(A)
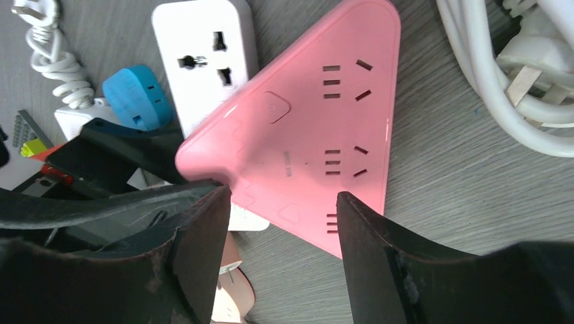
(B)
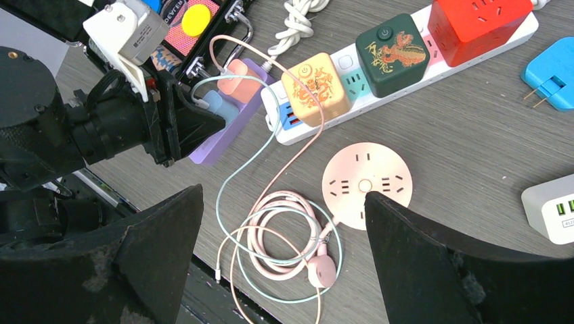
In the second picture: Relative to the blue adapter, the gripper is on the left.
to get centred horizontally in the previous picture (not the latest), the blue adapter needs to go right.
